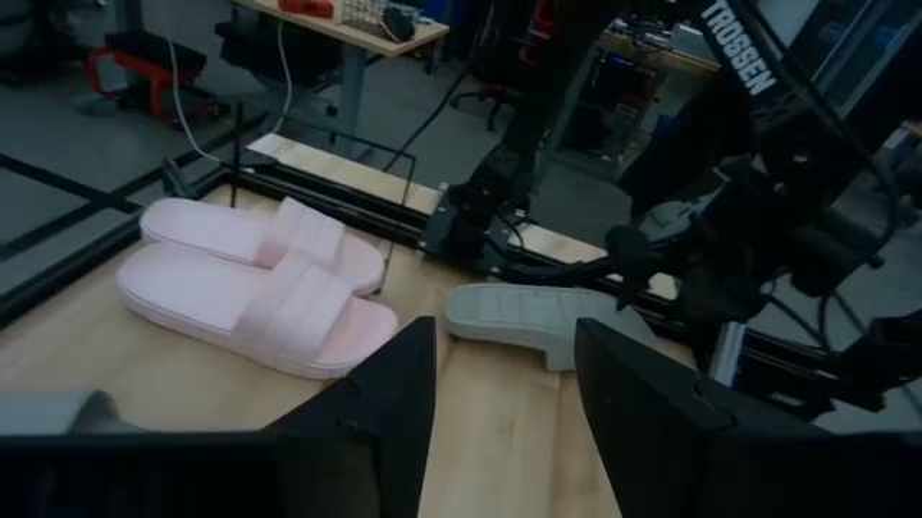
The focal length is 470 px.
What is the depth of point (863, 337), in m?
0.664
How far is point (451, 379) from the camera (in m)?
0.514
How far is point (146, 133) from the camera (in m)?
2.337
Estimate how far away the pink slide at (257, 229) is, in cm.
49.6
